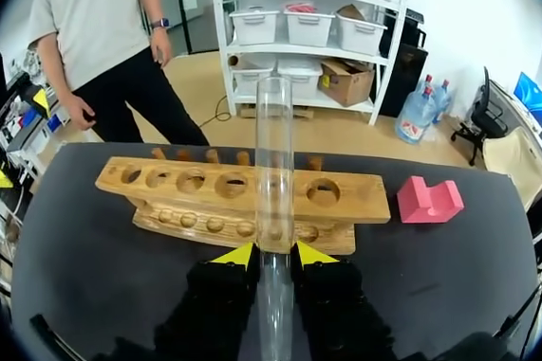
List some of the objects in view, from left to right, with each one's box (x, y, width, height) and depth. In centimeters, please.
white metal shelf: [226, 34, 162, 31], 107.4 cm
white plastic bin: [230, 10, 49, 35], 97.7 cm
white plastic bin: [231, 54, 45, 42], 126.8 cm
white metal shelf: [234, 90, 140, 23], 140.5 cm
white plastic bin: [278, 57, 44, 42], 123.4 cm
white plastic bin: [284, 10, 50, 37], 96.8 cm
cardboard box: [318, 59, 56, 48], 120.6 cm
white plastic bin: [336, 14, 51, 42], 95.1 cm
black speaker: [380, 43, 48, 74], 112.6 cm
large blue water bottle: [396, 86, 41, 58], 117.1 cm
pink block: [397, 176, 67, 48], 17.2 cm
large blue water bottle: [432, 80, 19, 44], 133.3 cm

